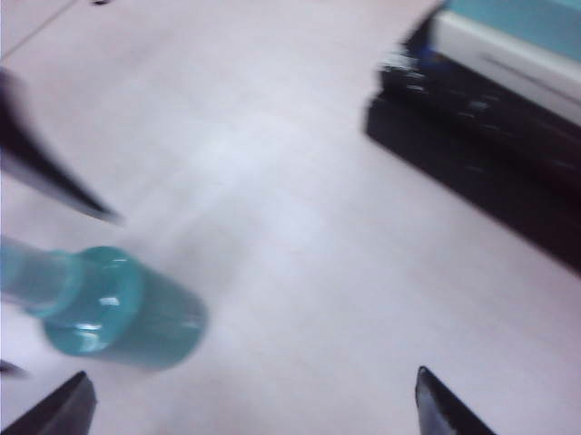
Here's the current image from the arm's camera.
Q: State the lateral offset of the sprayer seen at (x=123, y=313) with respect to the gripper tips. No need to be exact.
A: 64 millimetres left
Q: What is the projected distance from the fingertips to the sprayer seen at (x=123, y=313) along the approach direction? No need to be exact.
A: 62 millimetres
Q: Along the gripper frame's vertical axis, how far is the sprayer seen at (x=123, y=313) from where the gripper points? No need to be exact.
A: 43 millimetres down
